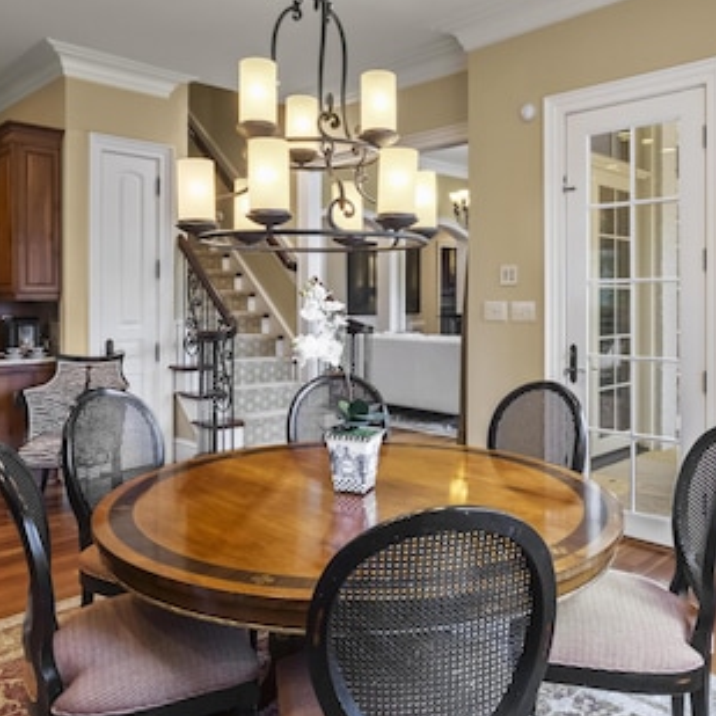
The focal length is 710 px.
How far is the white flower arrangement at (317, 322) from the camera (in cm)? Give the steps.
Endpoints: (318, 277), (304, 366)
Actual size ≈ 25.2 cm
Size in pixels = √((318 − 304)² + (366 − 277)²) = 90 px
Distance = focal length × actual size ÷ size in pixels = 710 × 25.2 ÷ 90 = 198.8 cm
